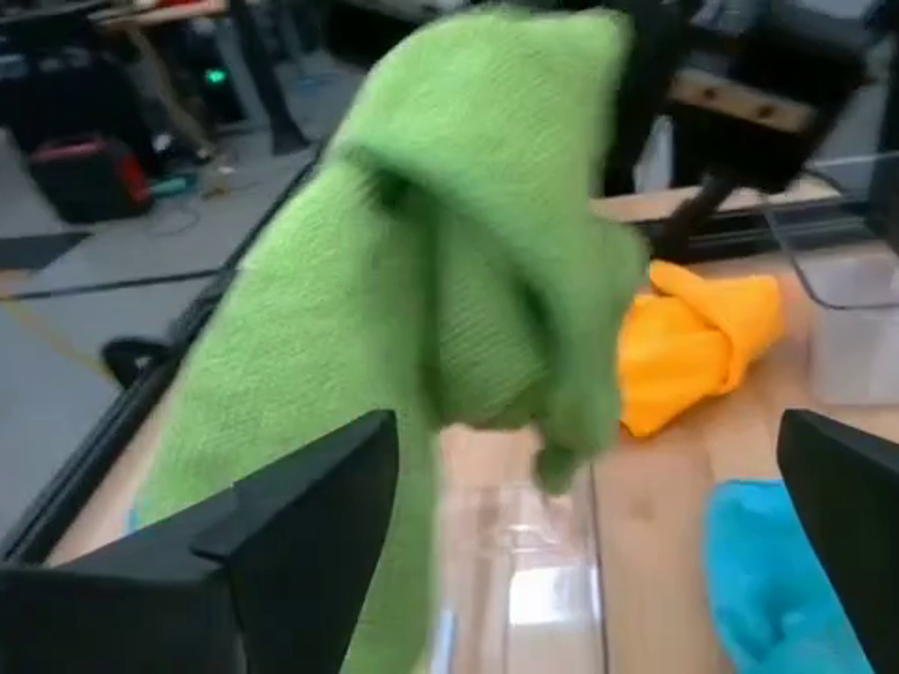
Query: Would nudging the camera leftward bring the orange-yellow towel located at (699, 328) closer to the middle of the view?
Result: no
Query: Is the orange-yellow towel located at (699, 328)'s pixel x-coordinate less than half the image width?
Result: no
